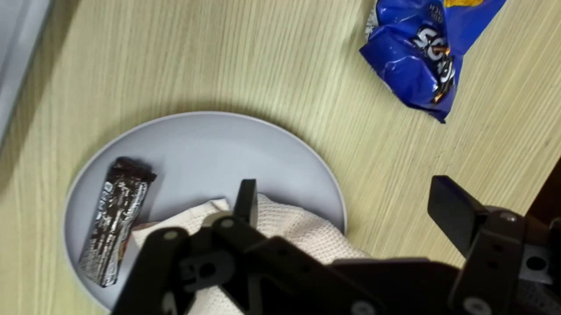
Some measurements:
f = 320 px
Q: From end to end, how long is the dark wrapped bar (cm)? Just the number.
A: 11.7
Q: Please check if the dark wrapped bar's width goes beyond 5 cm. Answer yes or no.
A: no
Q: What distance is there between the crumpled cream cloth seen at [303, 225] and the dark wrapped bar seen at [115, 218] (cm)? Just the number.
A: 16.6
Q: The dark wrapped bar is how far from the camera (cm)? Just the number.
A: 27.1
